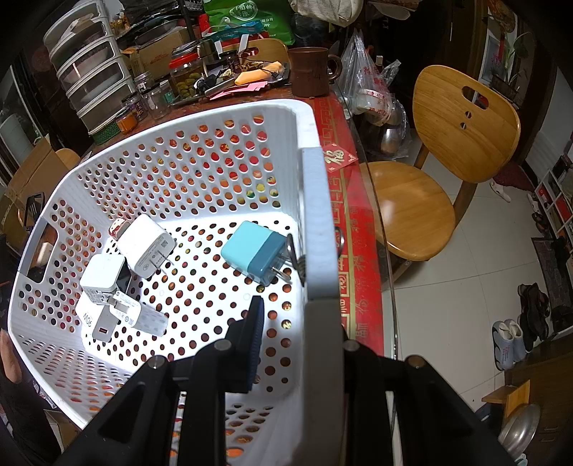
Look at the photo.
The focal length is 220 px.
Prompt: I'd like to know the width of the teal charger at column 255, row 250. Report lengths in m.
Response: That'd be about 0.05 m.

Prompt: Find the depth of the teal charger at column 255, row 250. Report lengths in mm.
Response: The camera is 185 mm from the teal charger at column 255, row 250.

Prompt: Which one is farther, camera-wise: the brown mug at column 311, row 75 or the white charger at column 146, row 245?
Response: The more distant is the brown mug.

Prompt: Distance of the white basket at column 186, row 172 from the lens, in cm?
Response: 20 cm from the camera.

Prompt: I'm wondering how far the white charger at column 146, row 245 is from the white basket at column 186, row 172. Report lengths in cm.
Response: 9 cm

